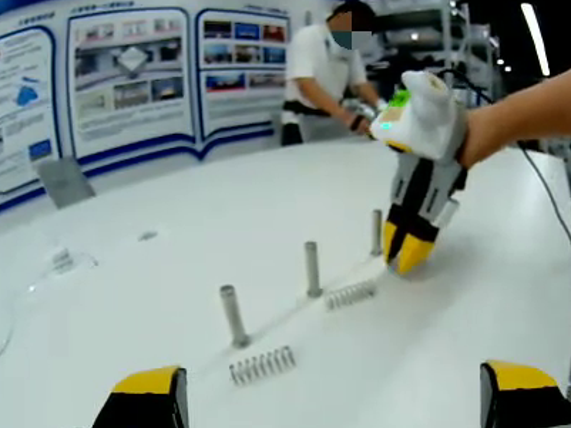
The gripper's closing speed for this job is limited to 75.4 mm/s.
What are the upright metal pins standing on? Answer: A white table
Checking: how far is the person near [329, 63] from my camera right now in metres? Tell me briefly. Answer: Around 1.36 metres.
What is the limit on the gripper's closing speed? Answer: 75.4 mm/s
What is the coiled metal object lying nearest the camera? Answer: A spring
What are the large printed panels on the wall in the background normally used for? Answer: Displaying information
